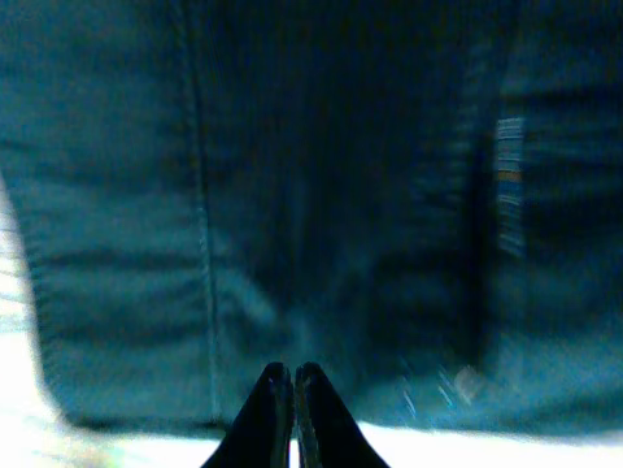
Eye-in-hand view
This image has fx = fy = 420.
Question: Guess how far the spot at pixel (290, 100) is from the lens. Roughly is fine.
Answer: The depth is 10 centimeters.

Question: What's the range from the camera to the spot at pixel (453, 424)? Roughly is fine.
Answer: Its depth is about 15 centimeters.

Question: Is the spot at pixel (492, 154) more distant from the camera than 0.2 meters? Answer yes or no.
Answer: no

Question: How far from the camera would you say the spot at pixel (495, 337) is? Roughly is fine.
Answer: 13 centimeters, roughly.

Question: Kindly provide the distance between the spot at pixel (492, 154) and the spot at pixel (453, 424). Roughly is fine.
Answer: The distance is about 10 centimeters.

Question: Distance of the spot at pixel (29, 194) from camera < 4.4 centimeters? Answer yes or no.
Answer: no

